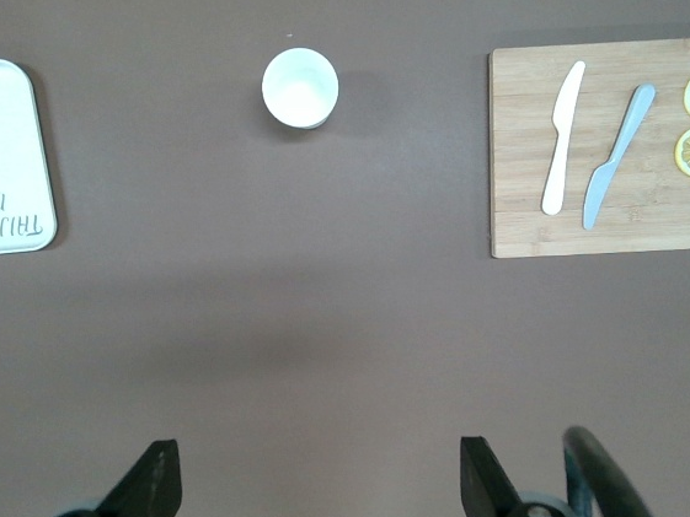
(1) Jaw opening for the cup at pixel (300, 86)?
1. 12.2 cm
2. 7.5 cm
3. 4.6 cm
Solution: 2
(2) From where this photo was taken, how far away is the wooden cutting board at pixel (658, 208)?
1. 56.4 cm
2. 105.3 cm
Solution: 1
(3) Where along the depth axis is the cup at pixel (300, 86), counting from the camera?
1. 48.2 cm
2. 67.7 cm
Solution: 1
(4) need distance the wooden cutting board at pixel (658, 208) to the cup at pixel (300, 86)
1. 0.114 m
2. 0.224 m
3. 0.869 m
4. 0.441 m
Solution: 4
